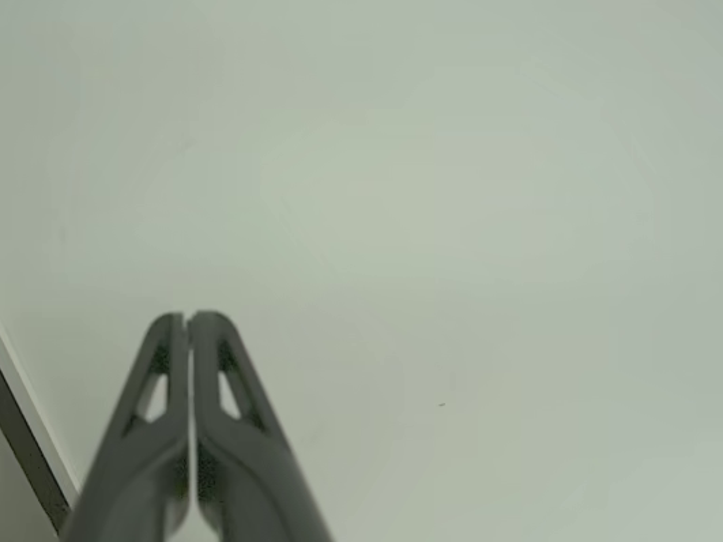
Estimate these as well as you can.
Work out whether the surface at column 548, row 317 or the surface at column 508, row 26 is the more distant one.
Answer:
the surface at column 548, row 317
depth of the surface at column 198, row 81
(in cm)
Answer:
roughly 66.8 cm
What distance separates the surface at column 693, row 455 from the camera in cm?
Answer:
roughly 97.2 cm
Give an estimate of the distance between the surface at column 296, row 324 and the surface at column 198, row 81. (in cm)
Answer:
roughly 31.7 cm
Give the depth of the surface at column 296, row 324 relative to the camera. (in cm)
Answer:
roughly 82.2 cm
How far is the surface at column 56, row 183 away from the surface at column 693, row 455 in cm?
Answer:
roughly 87.2 cm
How much distance separates the camera from the surface at column 56, row 183 in cm?
Answer:
roughly 69.7 cm
Compute the depth of the surface at column 486, row 264 in camera coordinates. (in cm)
Answer:
roughly 81.3 cm
